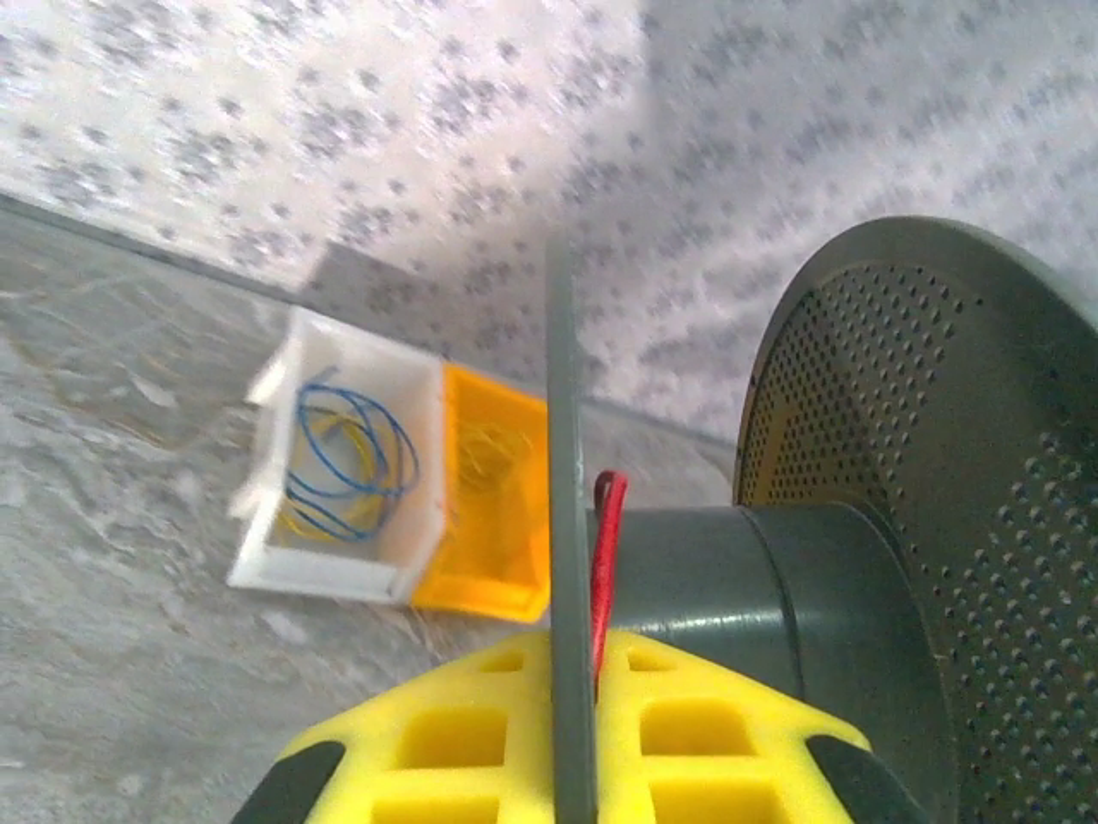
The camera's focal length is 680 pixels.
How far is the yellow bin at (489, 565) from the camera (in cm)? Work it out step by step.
True size ≈ 18.3 cm
Edges: (478, 613), (511, 389)
Size in pixels = √((511 − 478)² + (613 − 389)²) = 226 px
Depth = focal length × true size / size in pixels = 680 × 18.3 / 226 = 55.1 cm
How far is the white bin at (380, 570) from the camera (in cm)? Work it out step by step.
True size ≈ 18.5 cm
Edges: (329, 595), (358, 330)
Size in pixels = √((358 − 329)² + (595 − 330)²) = 267 px
Depth = focal length × true size / size in pixels = 680 × 18.5 / 267 = 47.1 cm
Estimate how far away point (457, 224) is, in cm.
52.9
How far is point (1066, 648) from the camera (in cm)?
8.6
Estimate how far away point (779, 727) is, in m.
0.065
